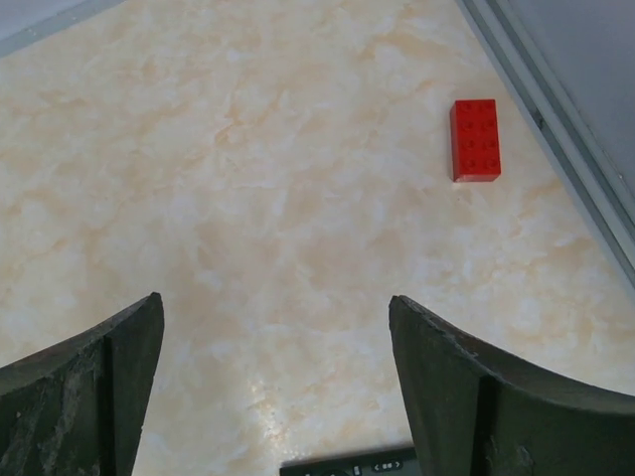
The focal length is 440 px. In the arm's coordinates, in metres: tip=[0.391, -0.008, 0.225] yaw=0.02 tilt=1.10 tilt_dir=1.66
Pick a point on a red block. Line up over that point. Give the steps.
Red block: pixel (474, 111)
Where the gripper would land: (314, 328)
Offset right in the image ≈ 0.132 m
Offset up in the image ≈ 0.170 m
Image right, in the arm's axes = (cos(yaw), sin(yaw)) = (cos(0.02), sin(0.02)) = (1.000, 0.020)
Image up, in the arm's axes = (-sin(yaw), cos(yaw)) = (-0.020, 1.000)
Move = offset right * image right + offset up * image up = 0.132 * (1.000, 0.020) + 0.170 * (-0.020, 1.000) = (0.129, 0.173) m
New position = tip + move = (0.391, -0.008) + (0.129, 0.173) = (0.520, 0.165) m
Length of the move = sqrt(0.129^2 + 0.173^2) = 0.216 m
Already lined up (within 0.02 m)? 0.216 >= 0.02, so no
